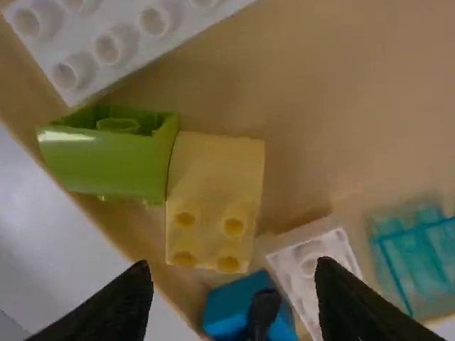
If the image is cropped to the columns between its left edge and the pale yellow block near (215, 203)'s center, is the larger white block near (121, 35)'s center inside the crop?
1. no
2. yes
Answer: 2
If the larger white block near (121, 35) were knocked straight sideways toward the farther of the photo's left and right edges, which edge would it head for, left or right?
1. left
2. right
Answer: 2
